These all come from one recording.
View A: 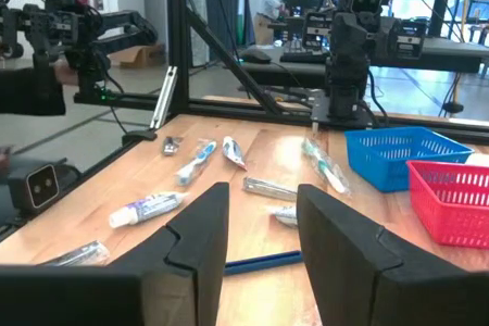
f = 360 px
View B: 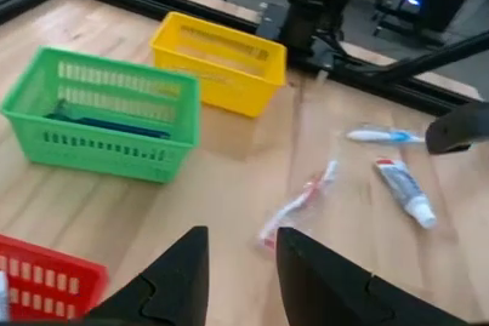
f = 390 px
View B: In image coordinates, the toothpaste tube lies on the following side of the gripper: right.
